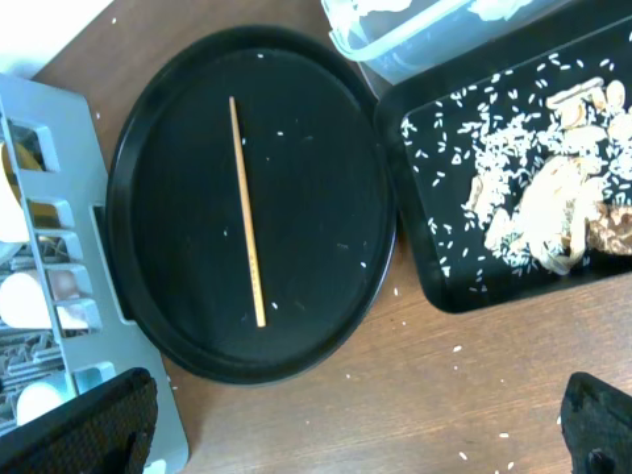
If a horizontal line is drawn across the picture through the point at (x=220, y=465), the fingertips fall above it.
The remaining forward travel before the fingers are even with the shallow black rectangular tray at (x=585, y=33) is 0.284 m.
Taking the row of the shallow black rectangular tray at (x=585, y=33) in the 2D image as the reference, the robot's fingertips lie below it.
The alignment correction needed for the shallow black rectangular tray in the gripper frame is 0.170 m to the right and 0.078 m up.
